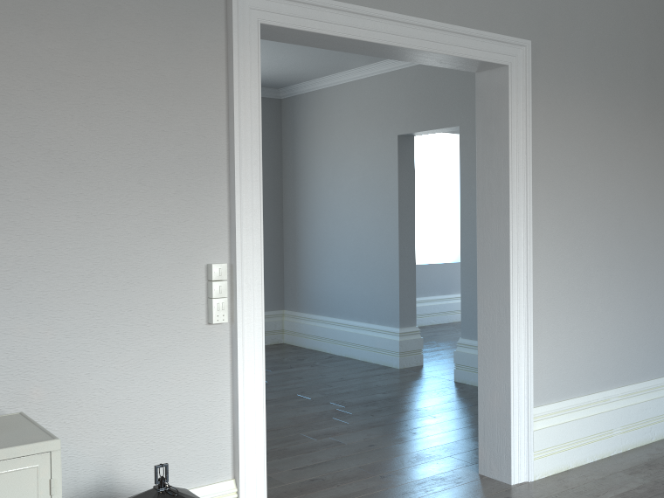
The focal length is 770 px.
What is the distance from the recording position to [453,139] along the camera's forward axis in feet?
33.2

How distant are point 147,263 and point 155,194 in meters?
0.24

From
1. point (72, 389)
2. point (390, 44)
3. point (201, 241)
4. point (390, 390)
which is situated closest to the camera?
point (72, 389)

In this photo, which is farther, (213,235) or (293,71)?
(293,71)

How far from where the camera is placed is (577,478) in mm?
3874

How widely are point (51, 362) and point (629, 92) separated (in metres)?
3.39

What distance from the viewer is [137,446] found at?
2724mm

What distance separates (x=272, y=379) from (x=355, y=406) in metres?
1.21

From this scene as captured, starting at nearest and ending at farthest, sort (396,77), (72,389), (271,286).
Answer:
(72,389)
(396,77)
(271,286)

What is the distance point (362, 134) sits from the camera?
7.27 m

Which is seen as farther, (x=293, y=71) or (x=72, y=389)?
(x=293, y=71)

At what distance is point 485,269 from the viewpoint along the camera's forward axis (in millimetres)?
3904

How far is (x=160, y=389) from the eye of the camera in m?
2.76

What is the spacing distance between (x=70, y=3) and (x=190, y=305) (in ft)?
3.58

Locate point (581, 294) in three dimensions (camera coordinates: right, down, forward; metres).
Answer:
(1.34, 0.25, 4.11)

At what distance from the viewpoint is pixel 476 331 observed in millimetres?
6120

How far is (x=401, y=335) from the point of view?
690 cm

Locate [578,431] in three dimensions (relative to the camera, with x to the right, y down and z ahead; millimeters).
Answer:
(1308, 966, 4053)

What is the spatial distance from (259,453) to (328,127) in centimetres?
516

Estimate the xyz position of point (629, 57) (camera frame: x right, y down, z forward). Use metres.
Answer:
(1.70, -1.09, 4.32)

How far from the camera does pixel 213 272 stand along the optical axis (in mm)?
2828

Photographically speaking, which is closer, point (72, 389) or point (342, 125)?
point (72, 389)

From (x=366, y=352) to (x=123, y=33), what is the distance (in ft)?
16.4
